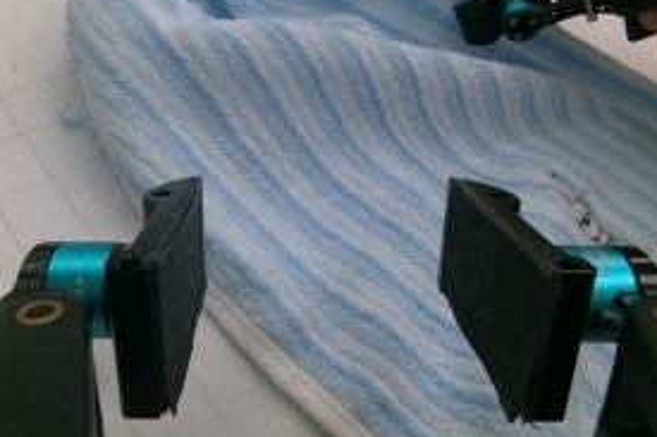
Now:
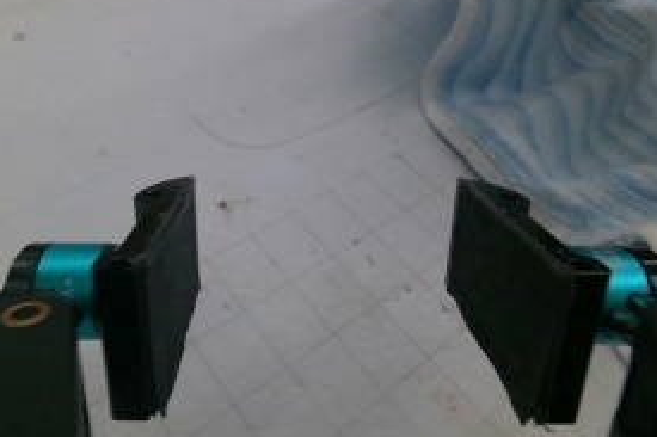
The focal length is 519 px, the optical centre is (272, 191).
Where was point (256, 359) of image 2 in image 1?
[80, 149]
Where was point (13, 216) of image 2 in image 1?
out of view
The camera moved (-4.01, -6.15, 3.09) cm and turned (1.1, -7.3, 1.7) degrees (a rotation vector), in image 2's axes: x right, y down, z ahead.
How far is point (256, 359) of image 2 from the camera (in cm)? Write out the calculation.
Same point in image 1: (80, 149)
Lens distortion: small
Corrected for the turn = (80, 149) rotated by (-1.1, 7.3, -1.7) degrees = (151, 165)
Shift in y = 165 - 359 = -194 px
Pixels from centre = 165 - 191 = -26 px
Depth = (focal length · move down - pixels from centre · move ahead) / shift = (519 · (-6.15) - (-26) · 3.09) / (-194) = (-3191.85 - (-80.34)) / (-194) = -3111.51 / (-194) = 16.0 cm
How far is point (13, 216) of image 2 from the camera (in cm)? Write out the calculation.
Same point in image 1: out of view, so can't triangulate
Estimated depth ≈ 18.8 cm
